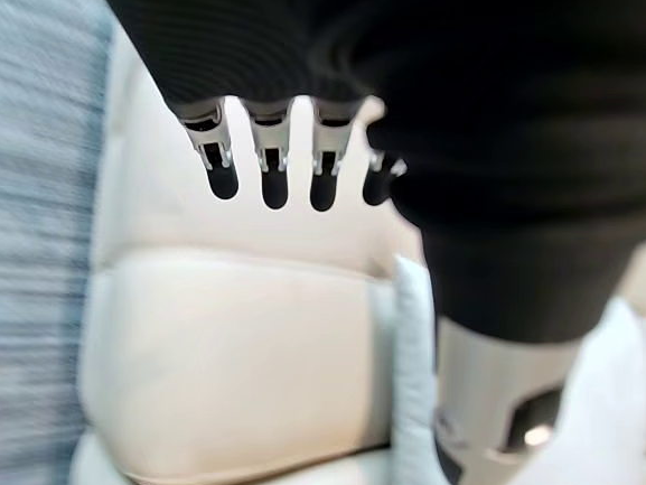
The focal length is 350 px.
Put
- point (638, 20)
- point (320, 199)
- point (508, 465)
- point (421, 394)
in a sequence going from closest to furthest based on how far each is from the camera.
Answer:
point (638, 20)
point (508, 465)
point (320, 199)
point (421, 394)

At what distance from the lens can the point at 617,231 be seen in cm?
4.7

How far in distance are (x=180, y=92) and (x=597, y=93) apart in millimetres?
86

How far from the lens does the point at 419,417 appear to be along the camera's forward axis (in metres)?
0.374

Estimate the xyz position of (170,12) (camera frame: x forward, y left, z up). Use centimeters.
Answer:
(6.3, 2.6, 4.0)

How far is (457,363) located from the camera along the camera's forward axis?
6.5cm

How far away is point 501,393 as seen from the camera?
63mm

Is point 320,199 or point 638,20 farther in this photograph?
point 320,199

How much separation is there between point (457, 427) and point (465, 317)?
0.031 meters

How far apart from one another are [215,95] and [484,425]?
9.8 cm

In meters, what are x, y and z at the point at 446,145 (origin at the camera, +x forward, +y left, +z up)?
(0.050, -0.018, 0.014)

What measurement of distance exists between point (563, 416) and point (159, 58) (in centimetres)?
47.8

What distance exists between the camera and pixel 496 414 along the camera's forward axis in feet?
0.218

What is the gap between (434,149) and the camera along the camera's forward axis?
0.171 feet

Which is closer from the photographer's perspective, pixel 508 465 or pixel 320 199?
pixel 508 465

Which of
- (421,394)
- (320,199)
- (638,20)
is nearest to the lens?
(638,20)

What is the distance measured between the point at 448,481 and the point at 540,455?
370 millimetres

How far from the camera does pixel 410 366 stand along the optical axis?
0.390 meters

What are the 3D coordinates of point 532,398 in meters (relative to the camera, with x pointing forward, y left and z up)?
(0.062, -0.038, -0.028)

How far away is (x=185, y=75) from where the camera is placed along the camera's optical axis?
3.25 inches

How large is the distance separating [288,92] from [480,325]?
66 millimetres

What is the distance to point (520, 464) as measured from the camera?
0.073 m

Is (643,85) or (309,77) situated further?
(309,77)
